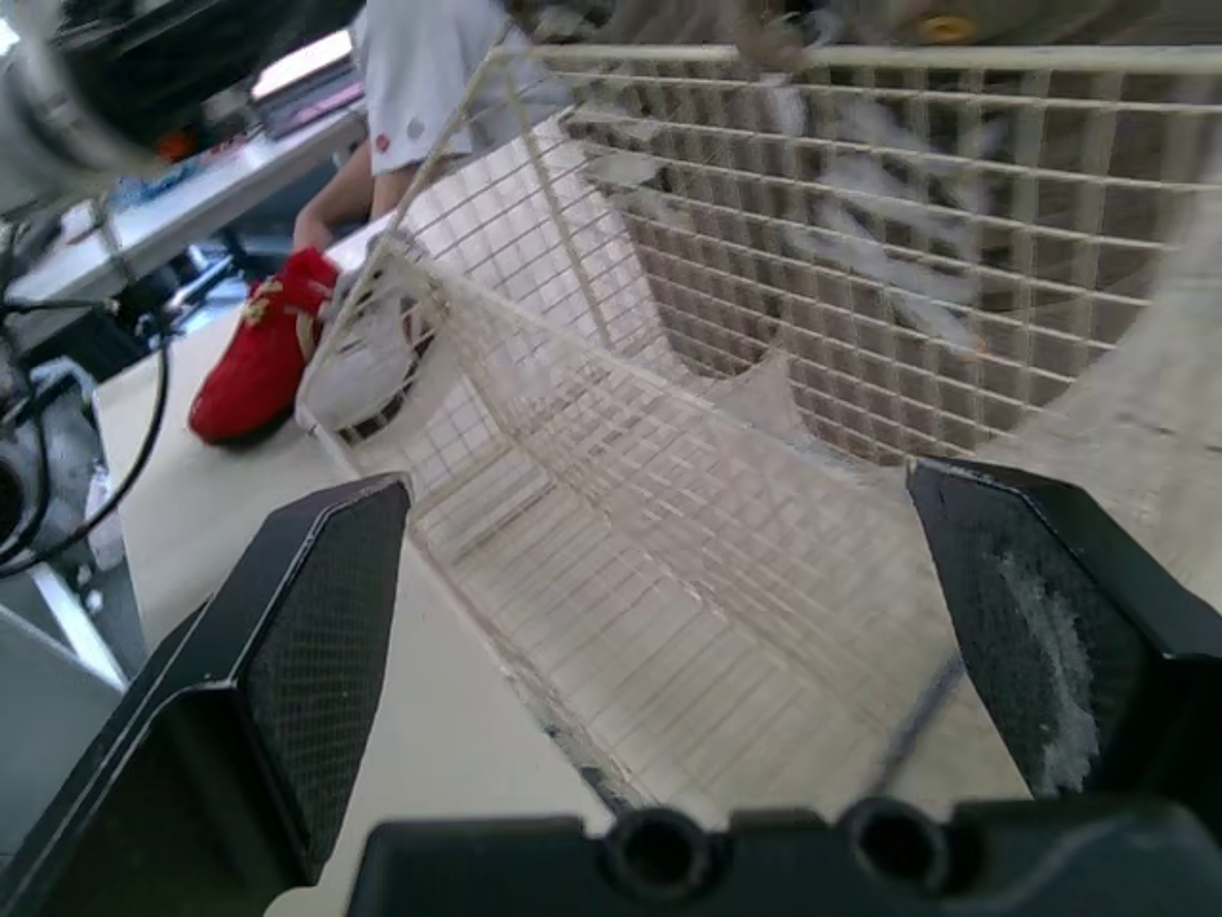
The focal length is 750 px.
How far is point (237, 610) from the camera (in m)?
0.07
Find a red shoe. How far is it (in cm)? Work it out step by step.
Location: (249, 392)
Edges: (222, 444), (321, 254)
Size in the image = √((321 - 222)² + (444 - 254)²) = 214 px
Physical size ≈ 15.4 cm
Distance from the camera = focal length · physical size / size in the image = 750 · 15.4 / 214 = 54.0 cm
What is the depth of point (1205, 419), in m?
0.17
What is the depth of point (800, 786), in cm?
24.0
